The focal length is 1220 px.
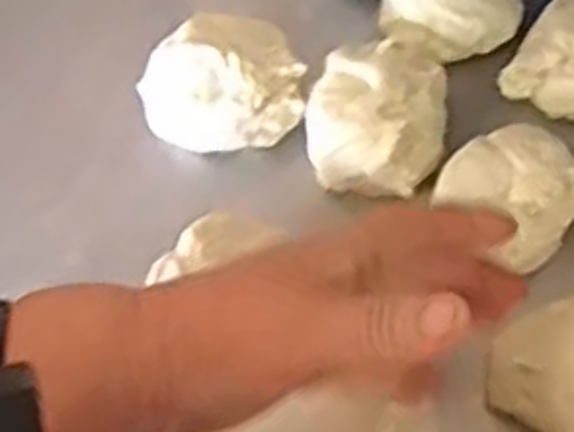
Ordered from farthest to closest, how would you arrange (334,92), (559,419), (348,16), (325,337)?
(348,16)
(334,92)
(559,419)
(325,337)

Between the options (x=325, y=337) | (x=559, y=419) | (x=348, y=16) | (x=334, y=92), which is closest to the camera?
(x=325, y=337)

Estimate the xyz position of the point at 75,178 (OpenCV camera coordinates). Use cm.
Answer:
(-10.0, -1.8, 58.9)

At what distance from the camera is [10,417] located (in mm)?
335

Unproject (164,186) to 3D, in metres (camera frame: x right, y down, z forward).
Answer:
(-0.057, -0.014, 0.581)

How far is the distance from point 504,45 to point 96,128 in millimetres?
201

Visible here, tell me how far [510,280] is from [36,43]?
28.7 centimetres

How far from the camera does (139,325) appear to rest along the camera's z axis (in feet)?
1.273

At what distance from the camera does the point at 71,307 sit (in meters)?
0.394

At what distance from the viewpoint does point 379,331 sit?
36.8cm

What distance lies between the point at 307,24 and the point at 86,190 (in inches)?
5.52

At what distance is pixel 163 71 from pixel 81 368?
0.209m

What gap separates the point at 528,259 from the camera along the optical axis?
0.531m

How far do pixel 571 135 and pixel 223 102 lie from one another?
16.6 centimetres

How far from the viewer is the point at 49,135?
602mm

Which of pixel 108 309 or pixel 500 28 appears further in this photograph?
pixel 500 28

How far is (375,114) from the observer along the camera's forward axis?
0.537 meters

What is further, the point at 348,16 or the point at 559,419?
the point at 348,16

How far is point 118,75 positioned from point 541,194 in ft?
0.715

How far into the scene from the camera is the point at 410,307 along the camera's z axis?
37.2cm

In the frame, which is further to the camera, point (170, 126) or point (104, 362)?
point (170, 126)

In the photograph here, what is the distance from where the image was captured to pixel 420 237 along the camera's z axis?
0.439 metres

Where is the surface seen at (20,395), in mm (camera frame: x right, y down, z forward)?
(-71, 48, 337)
